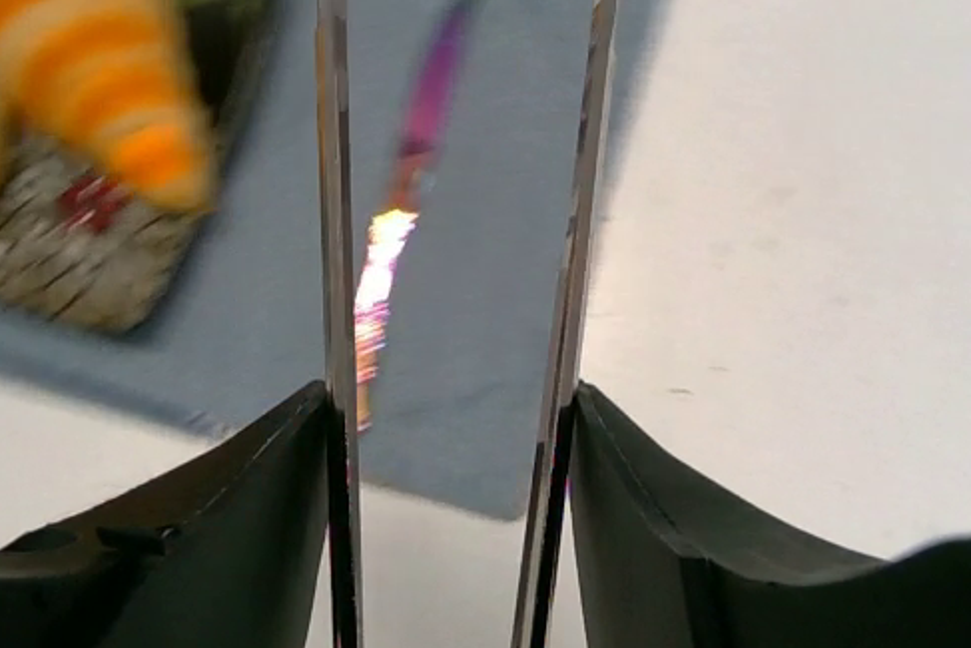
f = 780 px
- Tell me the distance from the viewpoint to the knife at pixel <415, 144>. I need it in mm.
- 368 millimeters
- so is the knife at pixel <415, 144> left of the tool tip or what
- Yes
